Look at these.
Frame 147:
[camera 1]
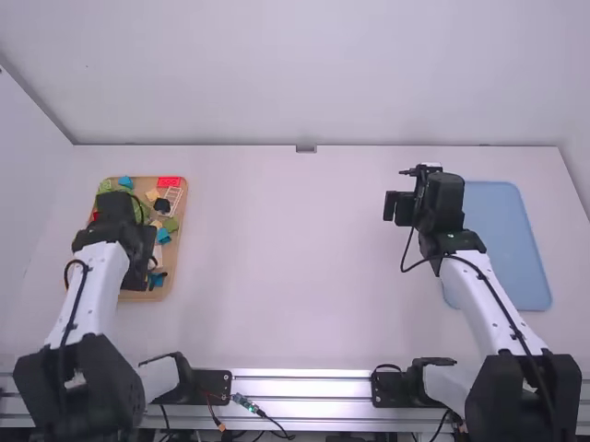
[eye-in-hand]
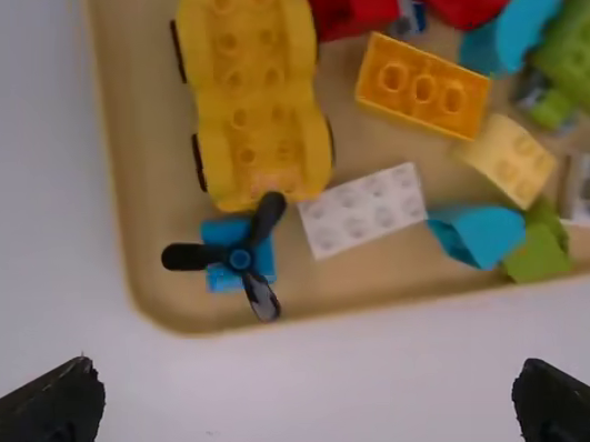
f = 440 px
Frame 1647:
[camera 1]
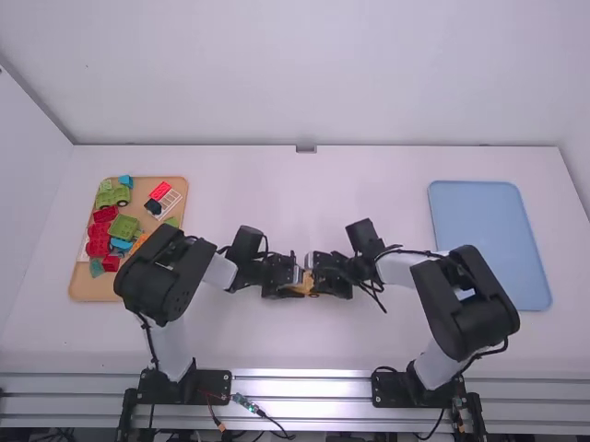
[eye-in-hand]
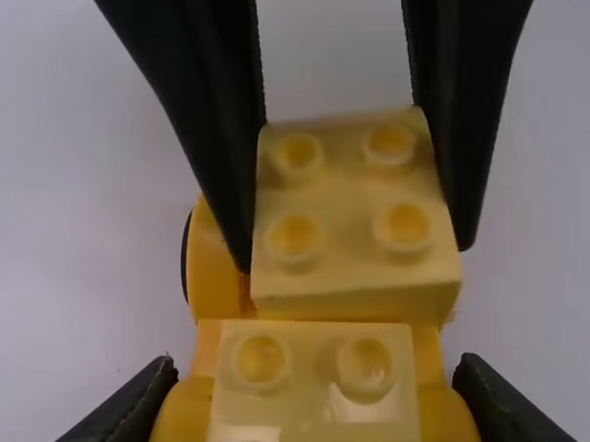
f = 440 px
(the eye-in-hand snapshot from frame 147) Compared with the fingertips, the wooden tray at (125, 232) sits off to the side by 85 mm left.
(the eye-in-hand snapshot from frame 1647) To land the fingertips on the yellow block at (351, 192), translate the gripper 8 mm right, 45 mm up and 1 mm back.
